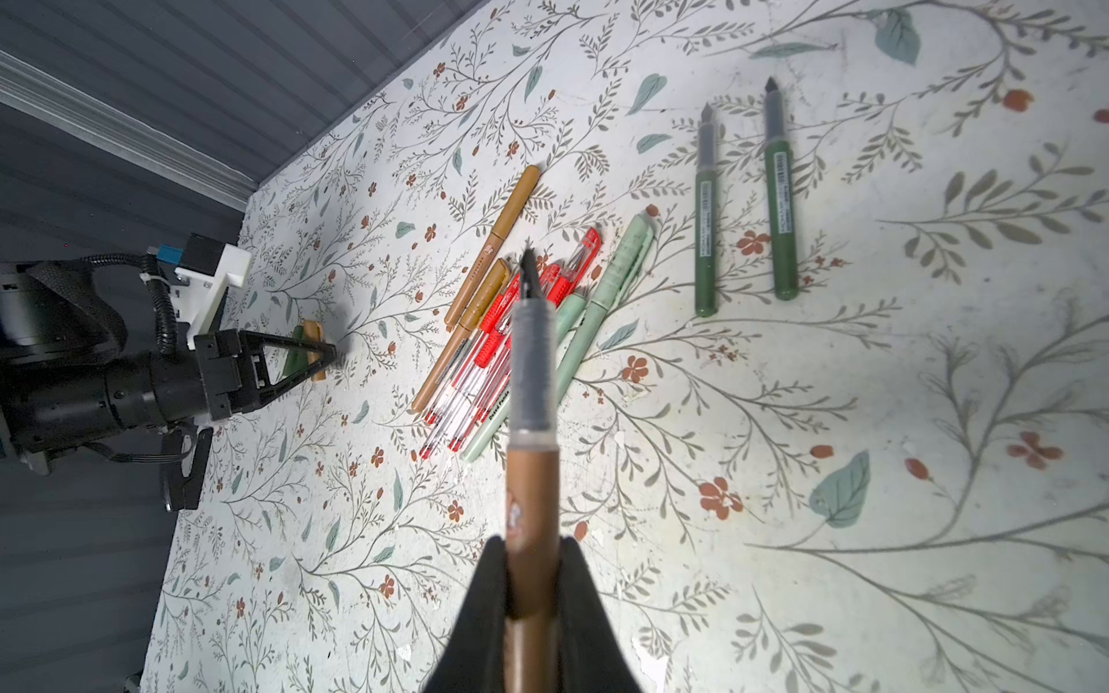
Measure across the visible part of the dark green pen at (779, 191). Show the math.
True size ~ 12.1 cm
Endpoints: (774, 80), (785, 300)
Size in the image = sqrt((785 - 774)**2 + (300 - 80)**2) = 220 px
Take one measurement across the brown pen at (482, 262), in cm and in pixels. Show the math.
True size ~ 13.9 cm
Endpoints: (447, 326), (536, 166)
Size in the image = sqrt((536 - 447)**2 + (326 - 166)**2) = 183 px
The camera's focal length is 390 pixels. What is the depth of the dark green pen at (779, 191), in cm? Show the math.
Depth = focal length * true size / size in the image = 390 * 12.1 / 220 = 21.4 cm
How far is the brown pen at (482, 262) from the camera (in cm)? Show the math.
Depth = focal length * true size / size in the image = 390 * 13.9 / 183 = 29.6 cm
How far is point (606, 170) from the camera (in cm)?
27.7
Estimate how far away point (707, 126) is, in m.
0.23
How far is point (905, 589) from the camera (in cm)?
15.2
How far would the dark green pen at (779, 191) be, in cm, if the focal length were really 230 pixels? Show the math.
Depth = focal length * true size / size in the image = 230 * 12.1 / 220 = 12.7 cm
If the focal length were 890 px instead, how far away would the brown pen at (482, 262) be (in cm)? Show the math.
Depth = focal length * true size / size in the image = 890 * 13.9 / 183 = 67.6 cm
